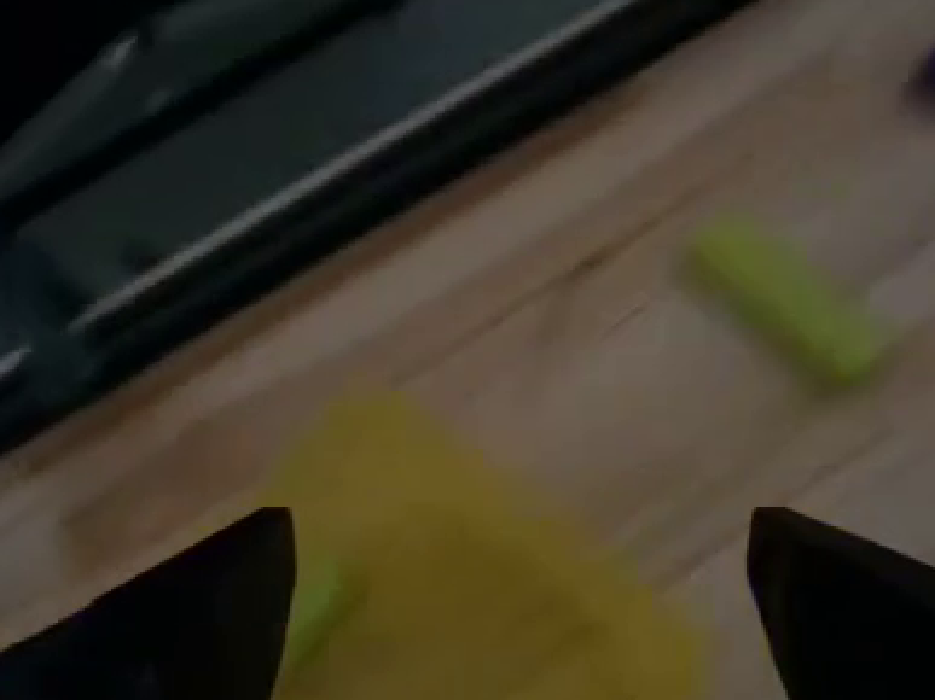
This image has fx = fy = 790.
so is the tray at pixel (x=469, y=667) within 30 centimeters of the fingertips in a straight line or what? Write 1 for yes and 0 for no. 1
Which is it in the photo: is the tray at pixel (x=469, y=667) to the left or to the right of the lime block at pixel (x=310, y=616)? right
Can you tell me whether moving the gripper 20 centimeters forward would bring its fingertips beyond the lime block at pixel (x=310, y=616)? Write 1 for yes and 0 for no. 1
